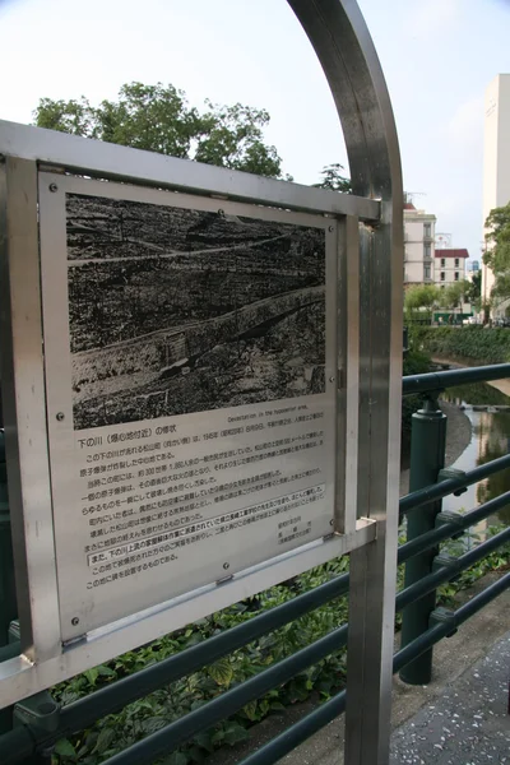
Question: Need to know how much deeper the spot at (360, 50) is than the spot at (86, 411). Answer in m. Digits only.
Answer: 0.33

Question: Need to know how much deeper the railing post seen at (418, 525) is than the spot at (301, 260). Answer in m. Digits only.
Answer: 0.86

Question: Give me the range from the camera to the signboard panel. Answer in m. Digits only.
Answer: 1.91

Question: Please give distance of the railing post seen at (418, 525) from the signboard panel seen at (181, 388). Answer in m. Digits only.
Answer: 1.32

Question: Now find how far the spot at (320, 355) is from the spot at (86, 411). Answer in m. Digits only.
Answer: 0.60

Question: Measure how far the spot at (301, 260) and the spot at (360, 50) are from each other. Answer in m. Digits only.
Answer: 0.50

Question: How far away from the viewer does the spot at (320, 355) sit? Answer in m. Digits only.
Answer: 2.15

